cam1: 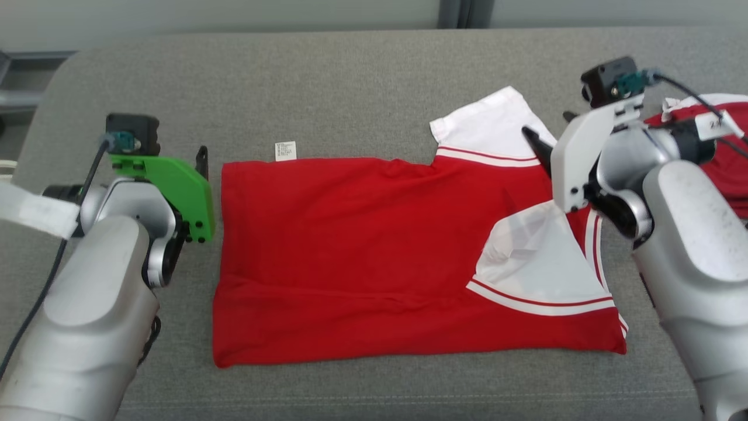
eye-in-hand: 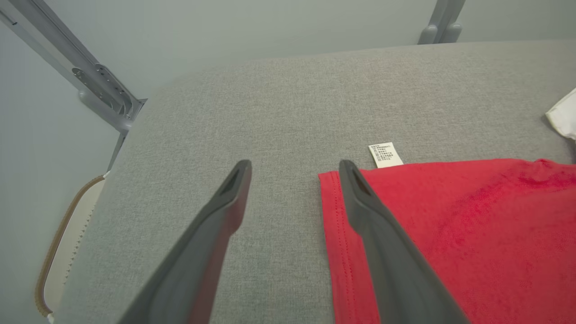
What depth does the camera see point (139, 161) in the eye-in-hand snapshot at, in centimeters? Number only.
28.4
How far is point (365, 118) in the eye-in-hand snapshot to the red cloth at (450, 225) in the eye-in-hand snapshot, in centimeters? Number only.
13.7
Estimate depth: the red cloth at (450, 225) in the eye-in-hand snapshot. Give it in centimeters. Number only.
18.3
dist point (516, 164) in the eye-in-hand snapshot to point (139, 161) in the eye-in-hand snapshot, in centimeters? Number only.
41.4
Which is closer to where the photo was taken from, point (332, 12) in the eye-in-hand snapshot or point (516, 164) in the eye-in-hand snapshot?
point (516, 164) in the eye-in-hand snapshot
